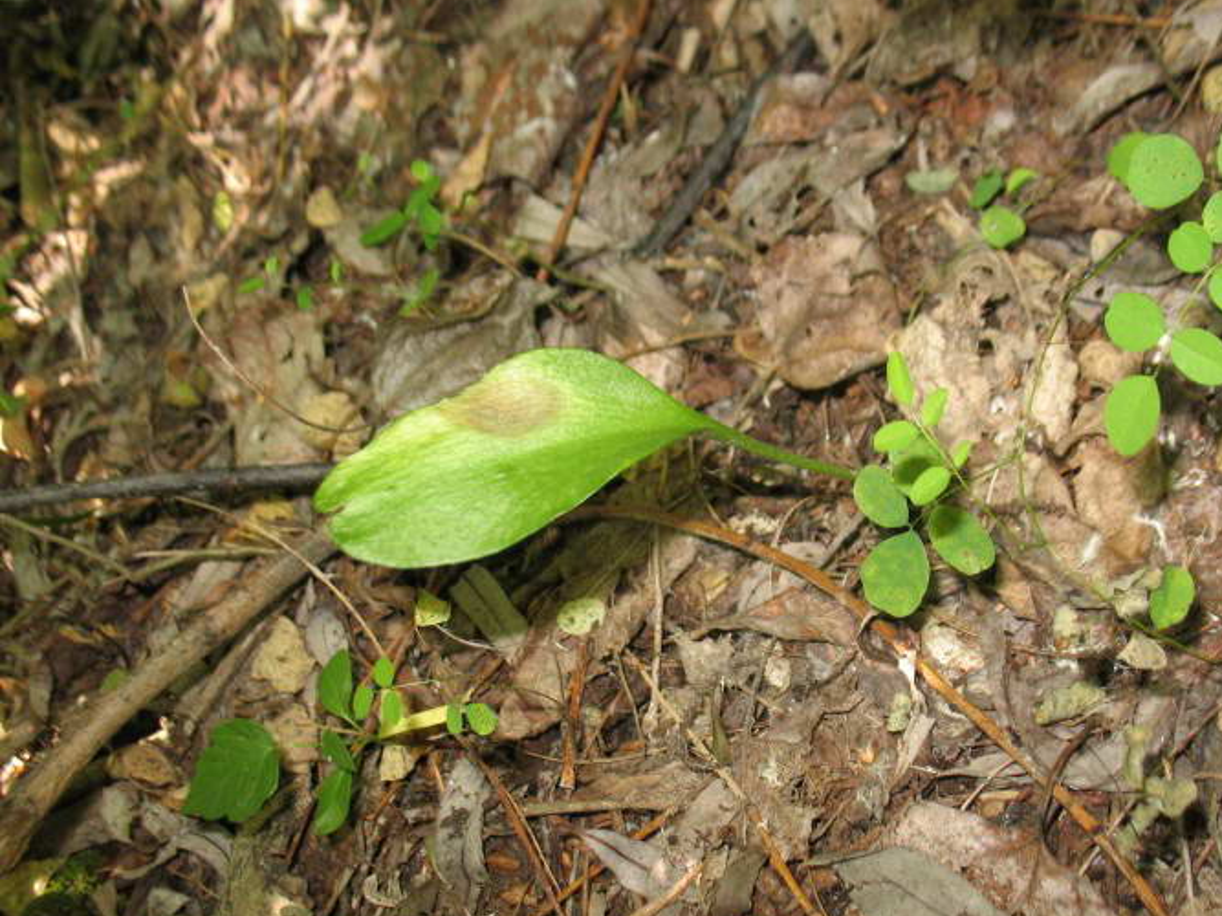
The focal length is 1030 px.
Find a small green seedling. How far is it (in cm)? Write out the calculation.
Location: (922, 491)
Edges: (898, 352), (918, 607)
Apparent size = √((918 - 898)² + (607 - 352)²) = 256 px
Real size ≈ 4.9 cm
Depth = focal length · real size / apparent size = 1030 · 4.9 / 256 = 19.7 cm
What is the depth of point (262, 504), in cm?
25.2
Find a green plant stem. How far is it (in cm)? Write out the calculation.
Location: (777, 453)
Edges: (706, 427), (854, 479)
Apparent size = √((854 - 706)² + (479 - 427)²) = 157 px
Real size ≈ 3.1 cm
Depth = focal length · real size / apparent size = 1030 · 3.1 / 157 = 20.3 cm
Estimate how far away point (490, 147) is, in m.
0.29
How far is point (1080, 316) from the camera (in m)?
0.22
